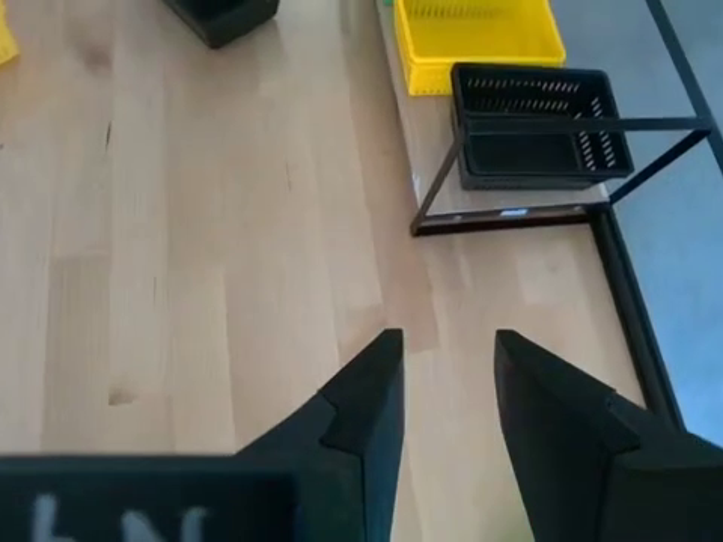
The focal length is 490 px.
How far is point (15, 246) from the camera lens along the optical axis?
0.440m

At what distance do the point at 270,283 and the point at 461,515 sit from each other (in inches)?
10.34

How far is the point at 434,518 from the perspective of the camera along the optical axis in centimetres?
40.6

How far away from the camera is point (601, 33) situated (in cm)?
184.3

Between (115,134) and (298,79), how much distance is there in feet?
0.637

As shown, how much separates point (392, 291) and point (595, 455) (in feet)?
1.344

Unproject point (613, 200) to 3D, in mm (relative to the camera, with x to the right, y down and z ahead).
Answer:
(254, -71, 474)

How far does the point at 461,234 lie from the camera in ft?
1.633

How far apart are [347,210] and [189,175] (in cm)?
15.6

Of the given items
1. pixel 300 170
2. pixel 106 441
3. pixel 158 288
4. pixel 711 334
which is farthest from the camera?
pixel 711 334

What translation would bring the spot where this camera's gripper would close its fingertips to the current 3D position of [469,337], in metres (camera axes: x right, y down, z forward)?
(0.085, 0.046, 0.354)

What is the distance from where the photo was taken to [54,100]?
49.2cm

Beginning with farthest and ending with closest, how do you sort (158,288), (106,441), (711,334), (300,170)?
1. (711,334)
2. (300,170)
3. (158,288)
4. (106,441)

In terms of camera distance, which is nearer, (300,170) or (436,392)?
(436,392)

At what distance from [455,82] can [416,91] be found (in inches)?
2.60

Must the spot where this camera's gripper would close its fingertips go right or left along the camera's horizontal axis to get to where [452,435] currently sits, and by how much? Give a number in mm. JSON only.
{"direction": "right", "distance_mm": 63}

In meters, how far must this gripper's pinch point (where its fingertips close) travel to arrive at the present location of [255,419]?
0.343

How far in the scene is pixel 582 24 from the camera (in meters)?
1.844

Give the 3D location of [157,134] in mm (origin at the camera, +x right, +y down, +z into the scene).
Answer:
(-201, -135, 494)

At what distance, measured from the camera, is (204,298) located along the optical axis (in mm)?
445

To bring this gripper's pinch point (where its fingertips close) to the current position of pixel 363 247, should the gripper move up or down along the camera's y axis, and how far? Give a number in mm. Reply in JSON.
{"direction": "up", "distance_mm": 41}

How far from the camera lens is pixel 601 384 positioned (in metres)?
0.074

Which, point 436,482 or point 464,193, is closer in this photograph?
point 436,482

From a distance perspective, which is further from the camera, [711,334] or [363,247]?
[711,334]

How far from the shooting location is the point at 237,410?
0.417 meters

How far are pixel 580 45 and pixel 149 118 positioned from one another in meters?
1.819

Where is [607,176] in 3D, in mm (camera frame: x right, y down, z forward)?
(220, -84, 420)
